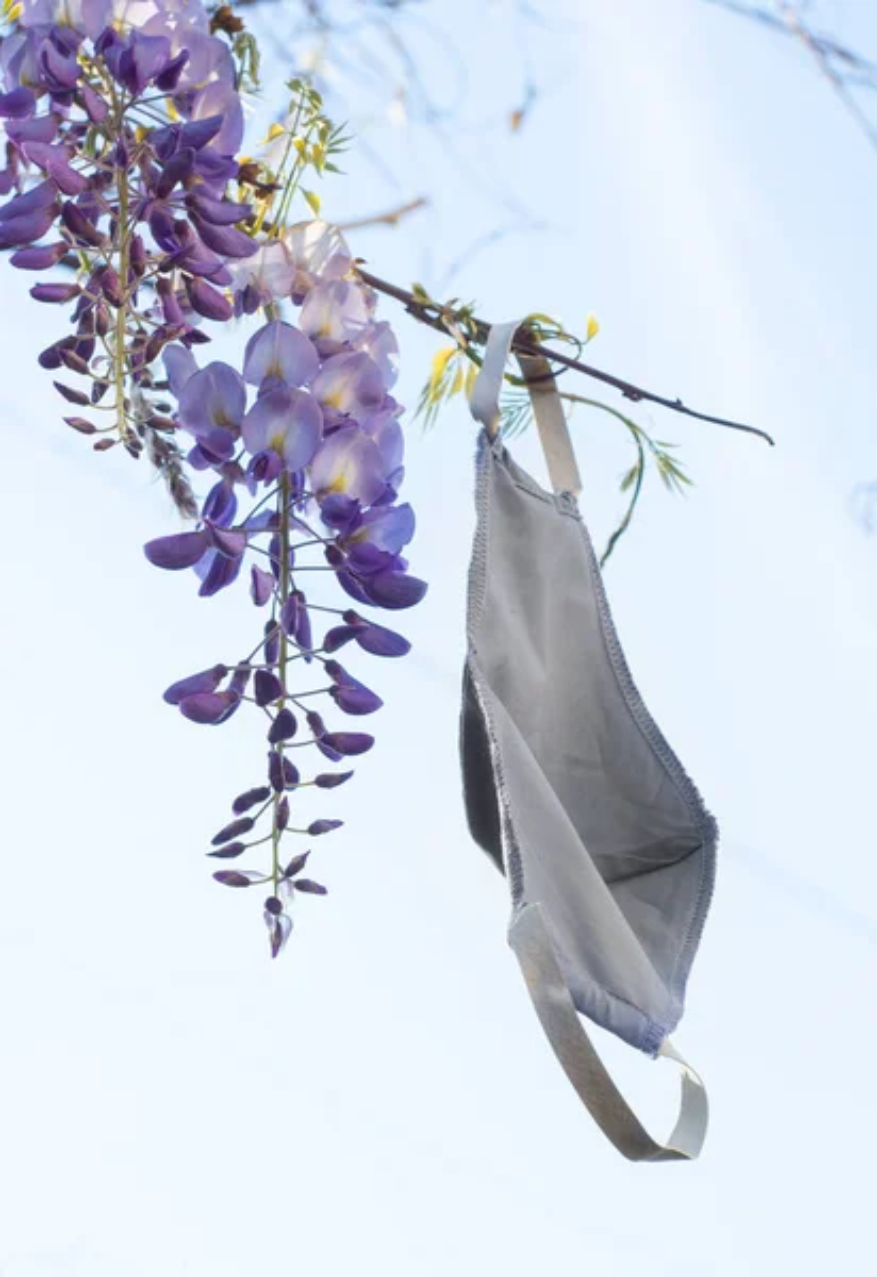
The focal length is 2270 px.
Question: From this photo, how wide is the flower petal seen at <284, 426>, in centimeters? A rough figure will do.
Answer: 2

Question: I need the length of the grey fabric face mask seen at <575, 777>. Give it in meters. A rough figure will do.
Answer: 0.29

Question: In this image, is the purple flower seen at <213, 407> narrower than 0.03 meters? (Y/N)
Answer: Y

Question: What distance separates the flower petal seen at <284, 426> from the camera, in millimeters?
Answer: 638

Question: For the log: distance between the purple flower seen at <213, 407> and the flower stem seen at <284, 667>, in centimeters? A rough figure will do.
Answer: 8

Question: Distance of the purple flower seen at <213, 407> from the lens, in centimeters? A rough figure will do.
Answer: 64

